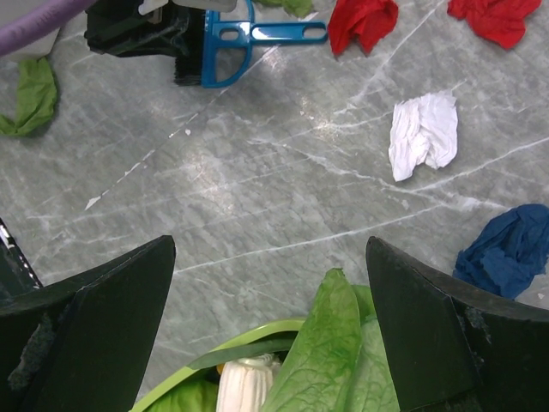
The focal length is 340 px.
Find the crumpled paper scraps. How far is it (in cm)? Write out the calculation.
Pixel: (364, 21)
Opposite edges: (328, 28), (394, 28)
Size in the image = 394 - 328 = 66 px
True size: about 6.3 cm
Distance = focal length * true size / size in the image = 340 * 6.3 / 66 = 32.5 cm
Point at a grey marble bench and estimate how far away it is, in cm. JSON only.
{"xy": [257, 172], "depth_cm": 34.1}
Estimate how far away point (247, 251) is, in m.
0.346
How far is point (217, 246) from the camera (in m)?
0.352
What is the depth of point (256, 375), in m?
0.255
